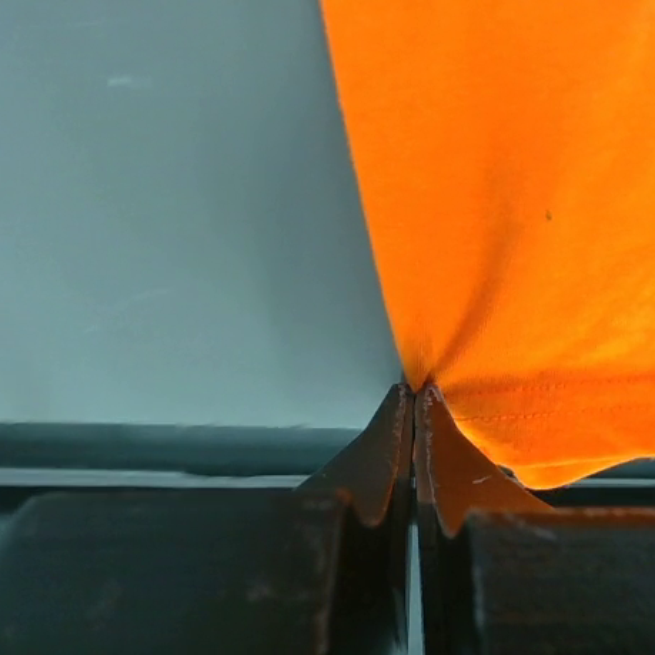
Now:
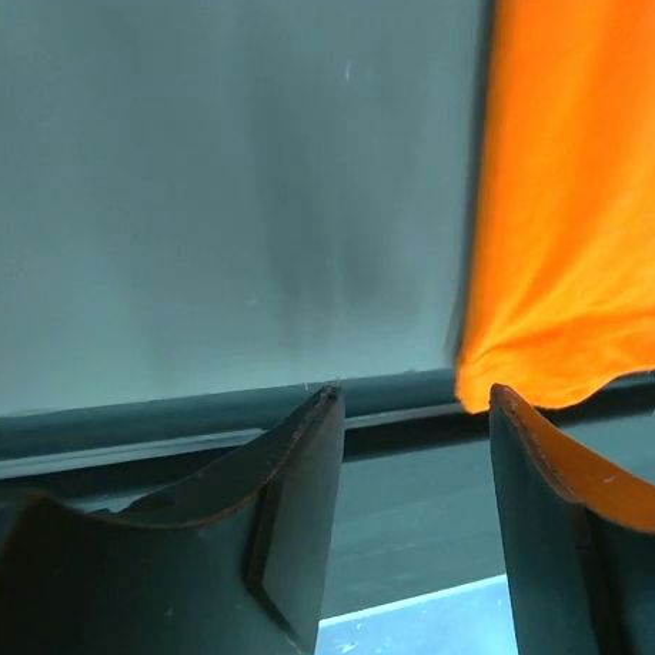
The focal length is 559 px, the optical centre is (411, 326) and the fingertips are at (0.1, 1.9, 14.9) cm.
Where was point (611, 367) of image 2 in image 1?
[595, 445]
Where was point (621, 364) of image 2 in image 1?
[609, 443]
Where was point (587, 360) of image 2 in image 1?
[558, 431]
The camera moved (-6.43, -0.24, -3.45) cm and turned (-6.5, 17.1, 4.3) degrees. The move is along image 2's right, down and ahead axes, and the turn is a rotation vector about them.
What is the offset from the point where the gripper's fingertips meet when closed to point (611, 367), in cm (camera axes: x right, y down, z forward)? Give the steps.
Same point in image 1: (595, 445)
Lens distortion: small
Without the rotation = (595, 445) rotated by (6.5, -17.1, -4.3) degrees = (426, 368)
Parallax in x = 426 - 611 = -185 px
Pixels from centre = 426 - 411 = 15 px
Depth = (focal length · move right - pixels from centre · move ahead) / parallax = (559 · (-6.43) - 15 · (-3.45)) / (-185) = (-3594.37 - (-51.75)) / (-185) = -3542.62 / (-185) = 19.1 cm
Right of the camera = (x - centre x) · depth / focal length = (611 - 411) · 19.1 / 559 = 6.8 cm
Down from the camera = (y - centre y) · depth / focal length = (367 - 326) · 19.1 / 559 = 1.4 cm
Offset = (right, down, depth) - fingertips = (6.8, 1.4, 19.1) - (0.1, 1.9, 14.9) = (6.7, -0.5, 4.2) cm
Would closing now pinch that exact spot? no
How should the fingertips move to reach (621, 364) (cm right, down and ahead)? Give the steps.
Same point in image 1: (609, 443)
Lens distortion: small
Without the rotation = (609, 443) rotated by (6.5, -17.1, -4.3) degrees = (438, 365)
Parallax in x = 438 - 621 = -183 px
Pixels from centre = 438 - 411 = 27 px
Depth = (focal length · move right - pixels from centre · move ahead) / parallax = (559 · (-6.43) - 27 · (-3.45)) / (-183) = (-3594.37 - (-93.15)) / (-183) = -3501.22 / (-183) = 19.1 cm
Right of the camera = (x - centre x) · depth / focal length = (621 - 411) · 19.1 / 559 = 7.2 cm
Down from the camera = (y - centre y) · depth / focal length = (364 - 326) · 19.1 / 559 = 1.3 cm
Offset = (right, down, depth) - fingertips = (7.2, 1.3, 19.1) - (0.1, 1.9, 14.9) = (7.1, -0.6, 4.2) cm
Would closing now pinch that exact spot? no
